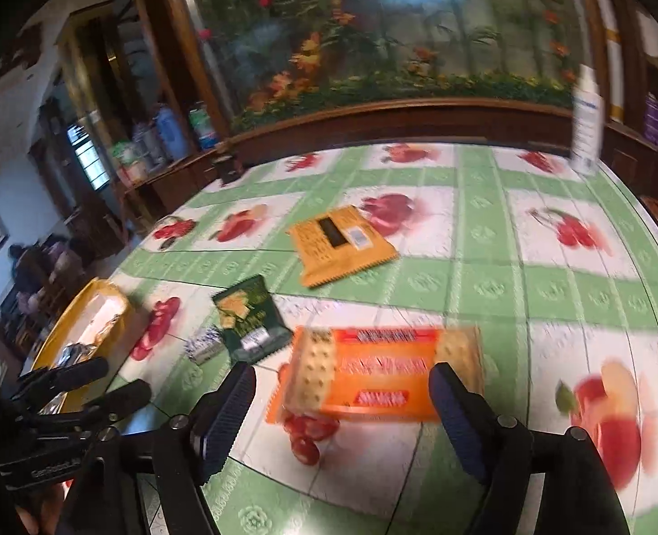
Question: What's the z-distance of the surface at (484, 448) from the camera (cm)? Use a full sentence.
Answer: From where the picture was taken, the surface at (484, 448) is about 5.6 centimeters away.

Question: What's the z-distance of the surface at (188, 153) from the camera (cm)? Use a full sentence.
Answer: From where the picture was taken, the surface at (188, 153) is about 138.2 centimeters away.

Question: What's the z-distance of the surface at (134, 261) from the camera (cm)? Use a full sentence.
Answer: From where the picture was taken, the surface at (134, 261) is about 39.9 centimeters away.

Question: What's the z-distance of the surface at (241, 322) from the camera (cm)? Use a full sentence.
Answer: From where the picture was taken, the surface at (241, 322) is about 20.7 centimeters away.

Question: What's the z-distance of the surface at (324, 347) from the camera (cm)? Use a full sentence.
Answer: From where the picture was taken, the surface at (324, 347) is about 15.6 centimeters away.

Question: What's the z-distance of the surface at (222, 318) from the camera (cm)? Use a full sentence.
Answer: From where the picture was taken, the surface at (222, 318) is about 21.5 centimeters away.

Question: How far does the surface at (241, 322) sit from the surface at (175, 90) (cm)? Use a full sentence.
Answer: The distance from the surface at (175, 90) to the surface at (241, 322) is 161.0 centimeters.

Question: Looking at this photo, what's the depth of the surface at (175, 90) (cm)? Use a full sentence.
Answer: Measured from the camera, the surface at (175, 90) is 113.9 centimeters away.

